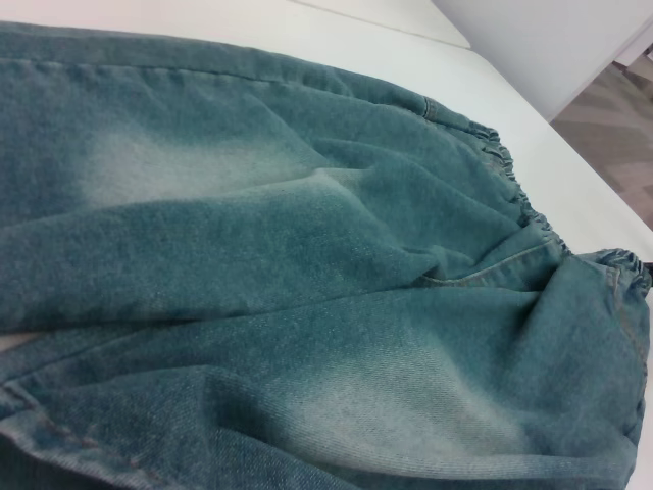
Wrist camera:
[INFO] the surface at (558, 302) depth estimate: 16.4 inches
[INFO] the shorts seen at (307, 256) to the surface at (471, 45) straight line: 32.0 inches
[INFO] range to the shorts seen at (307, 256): 12.3 inches
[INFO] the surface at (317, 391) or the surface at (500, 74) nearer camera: the surface at (317, 391)
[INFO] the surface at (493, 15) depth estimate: 38.8 inches
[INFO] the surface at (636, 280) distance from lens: 19.1 inches
